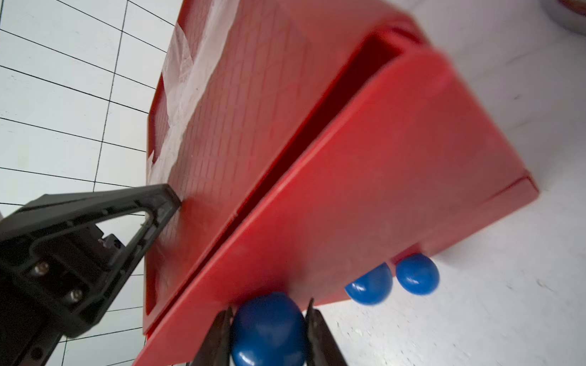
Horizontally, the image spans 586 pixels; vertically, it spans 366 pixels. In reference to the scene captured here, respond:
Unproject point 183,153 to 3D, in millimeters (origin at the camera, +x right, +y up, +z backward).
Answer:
(-67, 17, -139)

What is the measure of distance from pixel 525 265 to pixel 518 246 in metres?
0.013

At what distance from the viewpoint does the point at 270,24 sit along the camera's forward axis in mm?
71

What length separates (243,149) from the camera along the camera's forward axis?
2.96 inches

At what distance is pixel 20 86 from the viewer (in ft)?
1.255

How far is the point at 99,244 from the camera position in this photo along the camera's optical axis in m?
0.130

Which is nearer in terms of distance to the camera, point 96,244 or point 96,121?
point 96,244

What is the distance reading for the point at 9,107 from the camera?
0.378 meters

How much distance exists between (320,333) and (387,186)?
47mm

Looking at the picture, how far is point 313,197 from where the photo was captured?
0.063m

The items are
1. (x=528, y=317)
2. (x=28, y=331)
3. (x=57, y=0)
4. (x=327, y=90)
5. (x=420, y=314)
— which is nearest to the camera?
(x=327, y=90)

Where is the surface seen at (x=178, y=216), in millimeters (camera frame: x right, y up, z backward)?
(-64, -17, -127)

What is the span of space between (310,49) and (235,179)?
0.137ft

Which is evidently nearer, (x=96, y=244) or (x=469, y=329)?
(x=96, y=244)

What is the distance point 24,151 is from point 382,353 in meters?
0.650

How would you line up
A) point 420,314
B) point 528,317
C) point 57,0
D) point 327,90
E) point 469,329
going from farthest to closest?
point 57,0 → point 420,314 → point 469,329 → point 528,317 → point 327,90

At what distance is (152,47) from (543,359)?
69.4 cm

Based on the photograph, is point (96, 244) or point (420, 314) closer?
point (96, 244)

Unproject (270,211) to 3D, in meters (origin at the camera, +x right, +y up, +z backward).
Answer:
(-0.006, -0.007, -0.064)

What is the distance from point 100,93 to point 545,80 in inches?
25.46

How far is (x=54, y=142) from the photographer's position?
0.423m

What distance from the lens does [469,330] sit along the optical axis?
20.7 cm

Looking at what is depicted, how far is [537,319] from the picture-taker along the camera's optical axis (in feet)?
0.600
